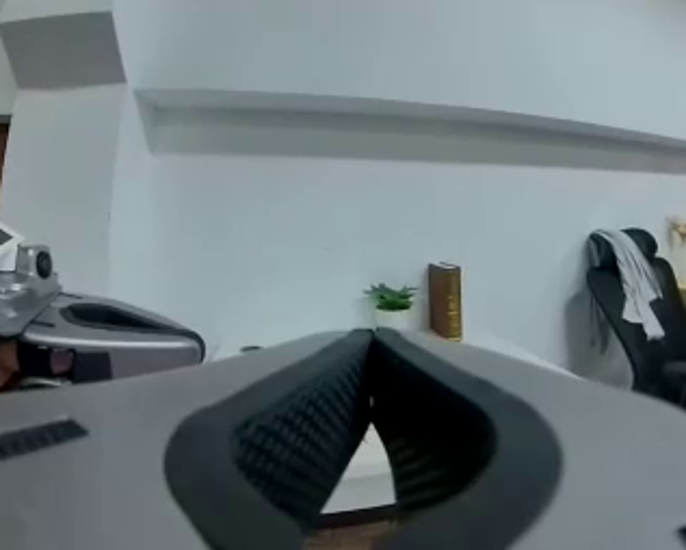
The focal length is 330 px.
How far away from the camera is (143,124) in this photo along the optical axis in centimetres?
86.3

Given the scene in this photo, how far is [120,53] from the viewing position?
0.65m

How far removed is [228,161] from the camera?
3.201 ft

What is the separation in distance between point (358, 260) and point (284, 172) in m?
0.37

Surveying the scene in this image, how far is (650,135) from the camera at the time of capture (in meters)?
1.07

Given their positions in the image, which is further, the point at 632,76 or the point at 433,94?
the point at 632,76

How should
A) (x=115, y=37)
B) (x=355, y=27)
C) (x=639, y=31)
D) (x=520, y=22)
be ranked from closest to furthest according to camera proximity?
(x=115, y=37)
(x=355, y=27)
(x=520, y=22)
(x=639, y=31)

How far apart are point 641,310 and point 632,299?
5.5 cm

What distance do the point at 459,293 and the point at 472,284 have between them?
8.19 inches

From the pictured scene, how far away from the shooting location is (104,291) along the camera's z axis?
79.8 cm

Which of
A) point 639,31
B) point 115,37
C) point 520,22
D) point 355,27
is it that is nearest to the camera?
point 115,37

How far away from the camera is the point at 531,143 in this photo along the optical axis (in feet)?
3.66

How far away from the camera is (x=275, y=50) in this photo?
0.79 meters

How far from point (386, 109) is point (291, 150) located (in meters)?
0.34

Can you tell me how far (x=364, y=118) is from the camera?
3.329ft

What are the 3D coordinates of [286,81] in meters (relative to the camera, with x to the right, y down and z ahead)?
(-0.173, -0.538, 0.811)

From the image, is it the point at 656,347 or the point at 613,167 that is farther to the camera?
the point at 613,167

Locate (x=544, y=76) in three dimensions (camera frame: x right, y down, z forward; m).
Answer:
(0.761, -0.695, 0.925)

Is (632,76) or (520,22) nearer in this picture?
(520,22)

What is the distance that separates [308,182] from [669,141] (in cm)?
185.3

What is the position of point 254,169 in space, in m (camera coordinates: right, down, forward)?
(-0.289, -0.321, 0.990)

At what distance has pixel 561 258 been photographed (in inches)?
46.91

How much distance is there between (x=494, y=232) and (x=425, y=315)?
1.292 ft
